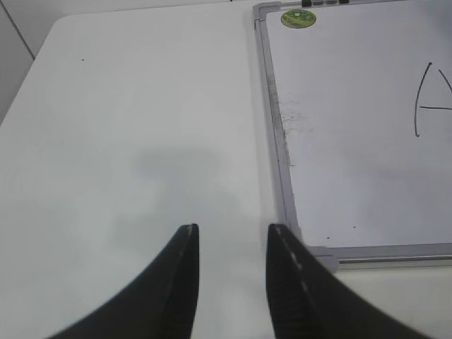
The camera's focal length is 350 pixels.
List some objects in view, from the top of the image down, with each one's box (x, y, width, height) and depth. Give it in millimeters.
- whiteboard: [266, 0, 186, 247], 444 mm
- green oval object: [281, 9, 35, 19], 559 mm

